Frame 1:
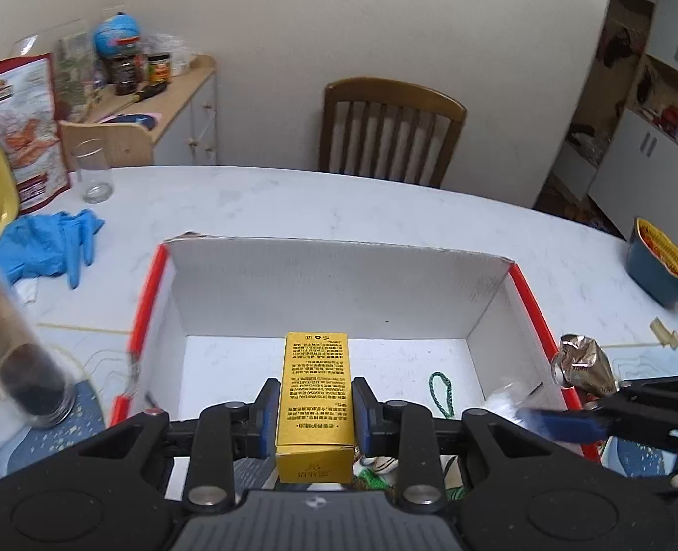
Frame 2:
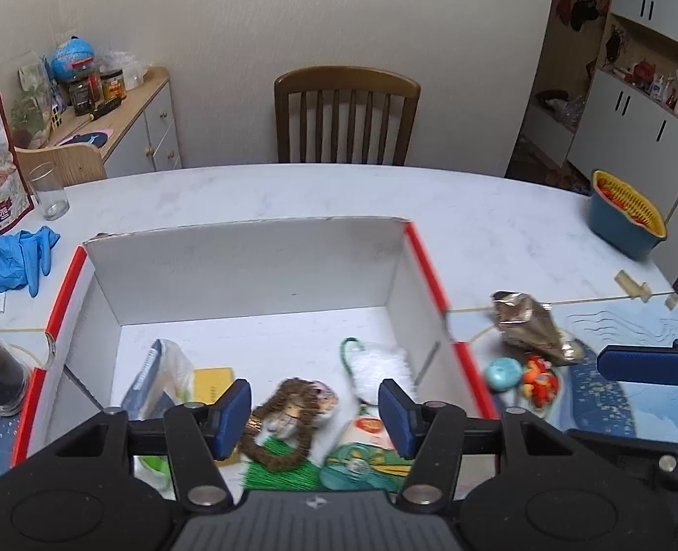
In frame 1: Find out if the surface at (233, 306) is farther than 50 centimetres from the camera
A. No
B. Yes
A

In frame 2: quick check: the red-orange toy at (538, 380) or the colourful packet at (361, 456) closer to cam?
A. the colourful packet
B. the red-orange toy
A

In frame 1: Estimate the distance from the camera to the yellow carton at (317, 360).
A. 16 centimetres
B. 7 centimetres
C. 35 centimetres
A

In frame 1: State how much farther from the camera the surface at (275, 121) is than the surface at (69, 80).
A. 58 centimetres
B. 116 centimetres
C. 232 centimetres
A

